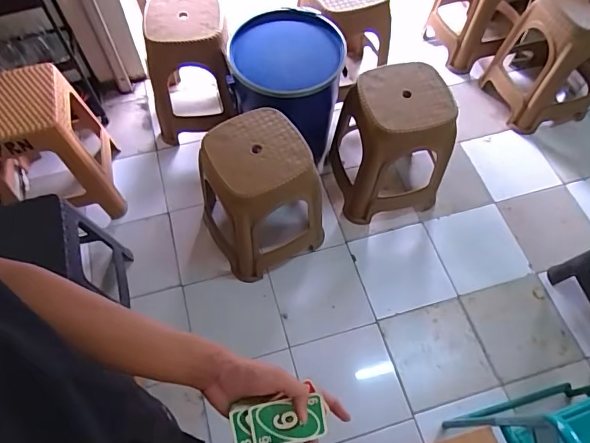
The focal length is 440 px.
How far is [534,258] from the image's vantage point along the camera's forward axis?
1.592m

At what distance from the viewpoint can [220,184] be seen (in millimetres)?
1195

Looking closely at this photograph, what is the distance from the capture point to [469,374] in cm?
139.5

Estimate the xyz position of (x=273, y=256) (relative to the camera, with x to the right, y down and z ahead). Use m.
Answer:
(-0.071, 0.114, 1.467)

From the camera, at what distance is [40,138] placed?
49.04 inches

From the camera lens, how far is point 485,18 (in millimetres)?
1943

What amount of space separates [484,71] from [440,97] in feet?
2.687

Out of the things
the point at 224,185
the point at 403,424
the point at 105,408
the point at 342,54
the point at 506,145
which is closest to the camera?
the point at 105,408

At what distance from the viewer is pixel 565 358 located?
140.8cm

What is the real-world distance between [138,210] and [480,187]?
4.208ft

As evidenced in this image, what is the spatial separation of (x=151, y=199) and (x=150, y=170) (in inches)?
5.15

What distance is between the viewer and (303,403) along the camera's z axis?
0.487m

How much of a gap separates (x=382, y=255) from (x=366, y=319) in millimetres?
249

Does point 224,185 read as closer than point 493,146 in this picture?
Yes

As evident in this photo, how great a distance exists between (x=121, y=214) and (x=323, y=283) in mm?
756

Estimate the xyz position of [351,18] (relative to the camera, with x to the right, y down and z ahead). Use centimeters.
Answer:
(20.4, -73.3, 160.8)

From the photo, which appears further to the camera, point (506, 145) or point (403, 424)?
point (506, 145)

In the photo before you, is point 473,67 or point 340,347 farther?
point 473,67

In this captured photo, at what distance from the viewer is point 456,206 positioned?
1710 millimetres

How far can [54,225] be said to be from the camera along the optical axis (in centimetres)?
110.3

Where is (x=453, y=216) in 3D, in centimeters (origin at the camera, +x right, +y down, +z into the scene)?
(58.7, -1.8, 165.9)

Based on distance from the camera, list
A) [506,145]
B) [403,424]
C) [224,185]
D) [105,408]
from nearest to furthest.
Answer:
1. [105,408]
2. [224,185]
3. [403,424]
4. [506,145]

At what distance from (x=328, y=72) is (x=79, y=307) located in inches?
51.06
